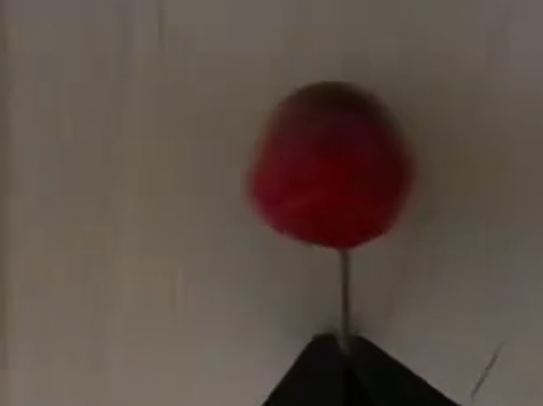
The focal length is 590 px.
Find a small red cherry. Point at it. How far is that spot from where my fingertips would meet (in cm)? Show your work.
Where the fingertips would meet: at (341, 369), depth ≈ 11.0 cm
Small red cherry: at (329, 166), depth ≈ 7.9 cm
Forward = object depth - fingertip depth = 7.9 - 11.0 = -3.1 cm
Right of the fingertips ≈ -0.4 cm
Down from the fingertips ≈ -3.3 cm
Straight-line distance = √(forward² + right² + down²) = √((-3.1)² + (-0.4)² + (-3.3)²) = 4.5 cm
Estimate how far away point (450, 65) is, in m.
0.083
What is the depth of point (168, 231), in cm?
10.2
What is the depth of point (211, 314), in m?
0.110
